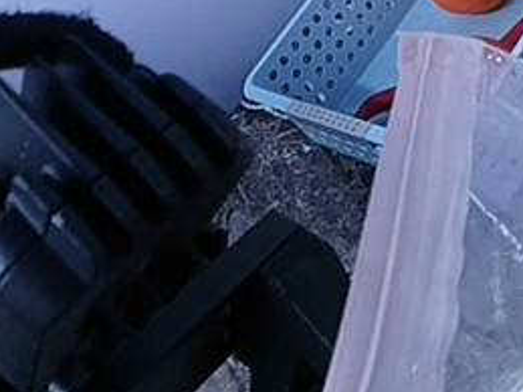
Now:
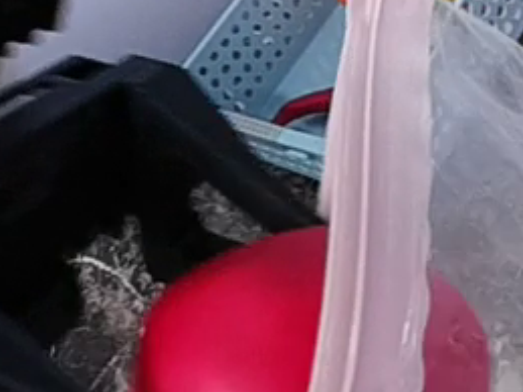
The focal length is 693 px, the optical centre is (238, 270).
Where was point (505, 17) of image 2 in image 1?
out of view
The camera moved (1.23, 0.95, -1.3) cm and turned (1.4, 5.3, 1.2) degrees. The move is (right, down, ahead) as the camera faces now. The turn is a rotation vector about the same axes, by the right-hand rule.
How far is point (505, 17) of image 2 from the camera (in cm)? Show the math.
In image 1: out of view, so can't triangulate
Estimated depth: about 41.9 cm
